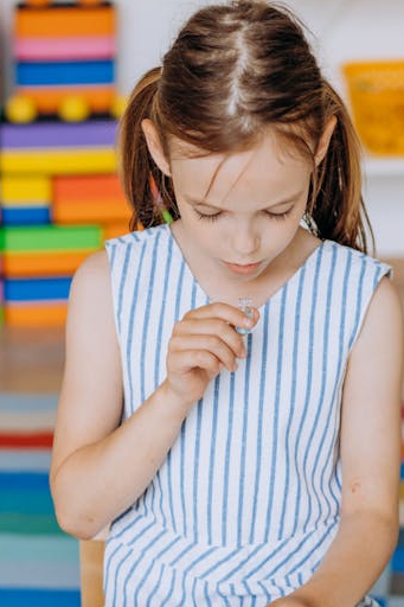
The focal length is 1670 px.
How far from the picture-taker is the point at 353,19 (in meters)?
3.71

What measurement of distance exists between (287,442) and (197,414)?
0.27 feet

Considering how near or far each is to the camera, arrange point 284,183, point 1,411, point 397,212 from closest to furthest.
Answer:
1. point 284,183
2. point 1,411
3. point 397,212

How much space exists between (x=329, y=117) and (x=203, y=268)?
212 mm

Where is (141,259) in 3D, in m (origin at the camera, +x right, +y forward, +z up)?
(-0.05, 1.50, 0.04)

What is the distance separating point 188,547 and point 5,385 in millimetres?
1842

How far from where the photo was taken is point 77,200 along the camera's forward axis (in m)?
3.54

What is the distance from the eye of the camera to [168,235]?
152 cm

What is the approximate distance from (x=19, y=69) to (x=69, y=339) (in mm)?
2154

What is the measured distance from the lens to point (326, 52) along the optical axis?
3.75m

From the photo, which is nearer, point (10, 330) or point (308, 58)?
point (308, 58)

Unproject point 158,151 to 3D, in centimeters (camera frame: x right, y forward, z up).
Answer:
(-4, 138, 13)

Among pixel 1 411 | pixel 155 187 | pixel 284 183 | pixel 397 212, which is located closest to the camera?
pixel 284 183

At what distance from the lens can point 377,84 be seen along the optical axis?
3.64 metres

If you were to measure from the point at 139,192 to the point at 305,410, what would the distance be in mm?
266

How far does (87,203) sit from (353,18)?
733 millimetres

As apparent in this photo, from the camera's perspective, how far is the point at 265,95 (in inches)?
50.4

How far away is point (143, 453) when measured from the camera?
1366mm

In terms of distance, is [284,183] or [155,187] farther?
[155,187]

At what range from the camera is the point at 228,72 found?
129 centimetres

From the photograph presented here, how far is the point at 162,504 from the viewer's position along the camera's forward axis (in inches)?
57.0

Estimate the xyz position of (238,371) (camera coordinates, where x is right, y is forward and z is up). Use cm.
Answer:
(3, 145, -6)

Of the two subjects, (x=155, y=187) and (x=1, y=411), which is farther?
(x=1, y=411)
